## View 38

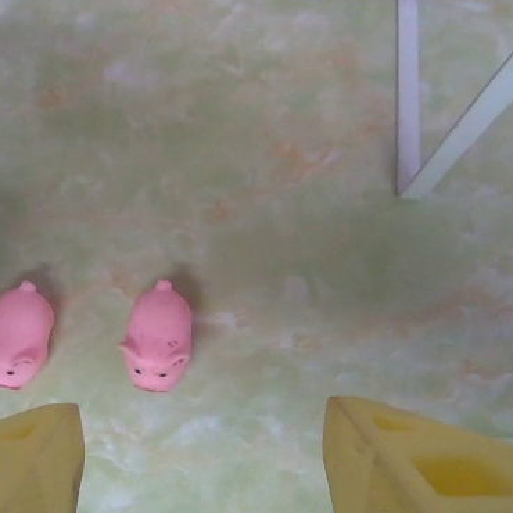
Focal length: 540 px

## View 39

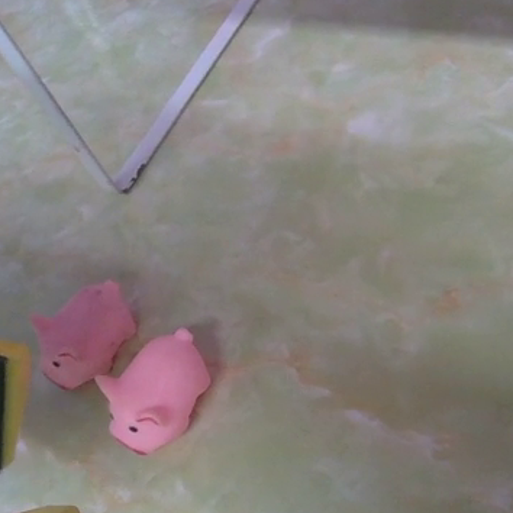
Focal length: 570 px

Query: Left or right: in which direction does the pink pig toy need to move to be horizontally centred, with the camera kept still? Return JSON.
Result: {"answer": "right"}
